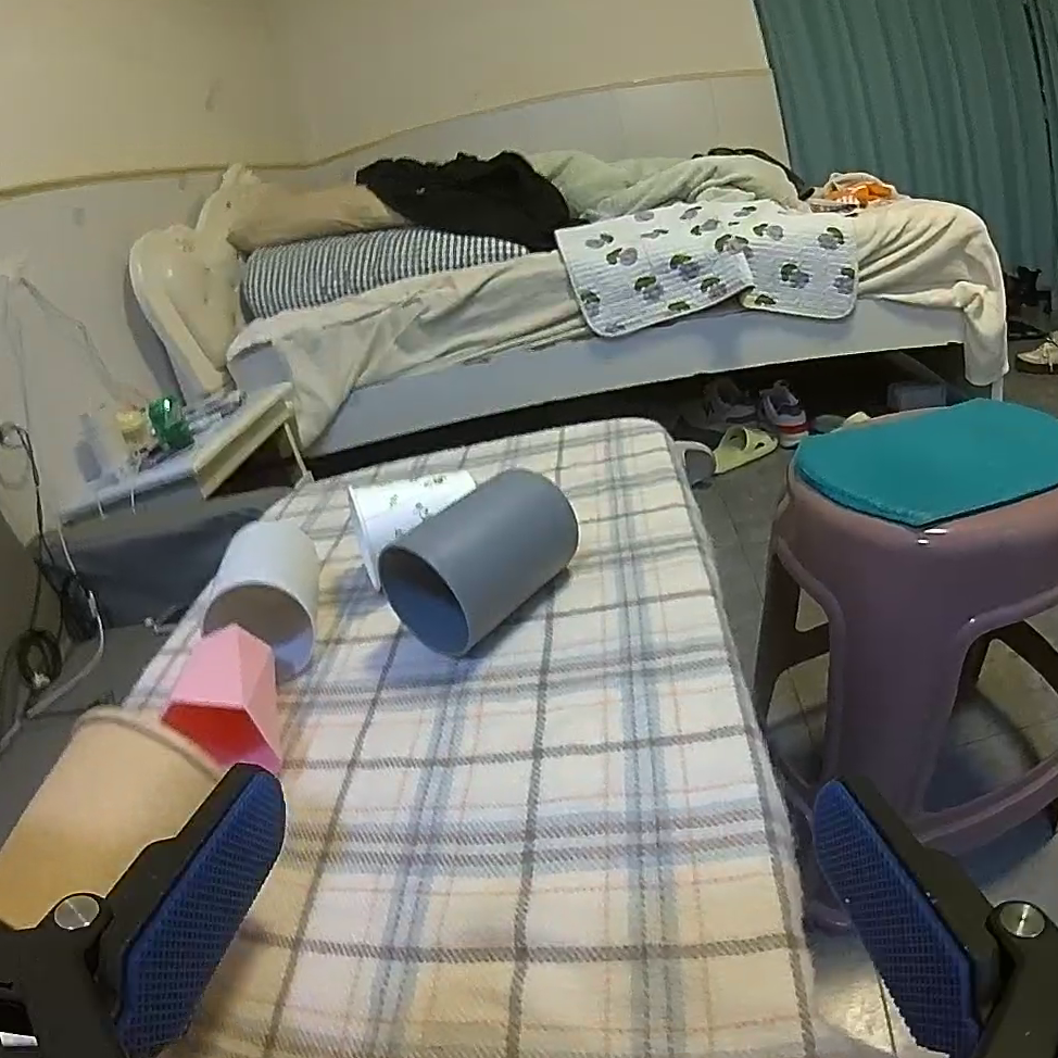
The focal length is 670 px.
true width of the grey cup at (477, 561) - 7.0 cm
longest side of the grey cup at (477, 561) - 12.1 cm
the pink-red box at (227, 696) to the purple stool at (944, 604) dist - 48.7 cm
farther target (the pink-red box, the bed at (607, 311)) - the bed
range the bed to the grey cup at (477, 561) - 123.6 cm
depth of the printed white cup at (401, 506) - 42.1 cm
